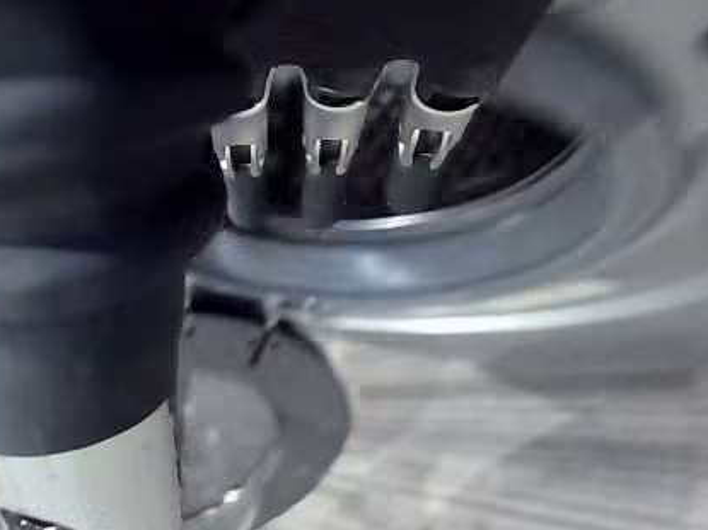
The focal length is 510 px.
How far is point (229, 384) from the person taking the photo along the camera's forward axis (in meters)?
0.396

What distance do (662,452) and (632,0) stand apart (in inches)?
20.11

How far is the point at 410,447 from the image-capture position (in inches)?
31.68

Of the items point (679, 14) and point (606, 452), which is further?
point (606, 452)

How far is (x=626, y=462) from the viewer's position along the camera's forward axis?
56.8 cm

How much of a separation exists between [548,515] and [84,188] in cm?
68.6

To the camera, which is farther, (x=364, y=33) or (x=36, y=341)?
(x=364, y=33)

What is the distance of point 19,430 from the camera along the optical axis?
5.3 centimetres

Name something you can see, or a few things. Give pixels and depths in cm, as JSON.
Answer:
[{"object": "washing machine", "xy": [688, 246], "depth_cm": 29.0}]

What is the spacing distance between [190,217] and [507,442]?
695 mm

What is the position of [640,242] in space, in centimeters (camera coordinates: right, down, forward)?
(14.0, -0.9, 29.0)

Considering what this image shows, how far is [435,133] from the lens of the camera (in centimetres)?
13.3

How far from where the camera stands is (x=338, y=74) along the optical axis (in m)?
0.105

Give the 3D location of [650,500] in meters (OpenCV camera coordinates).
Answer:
(0.290, 0.235, 0.541)

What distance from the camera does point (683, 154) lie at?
0.237 meters

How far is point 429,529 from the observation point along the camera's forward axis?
73.7 cm

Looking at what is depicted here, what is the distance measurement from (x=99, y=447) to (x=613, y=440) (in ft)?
2.067

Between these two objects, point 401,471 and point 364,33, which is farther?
point 401,471
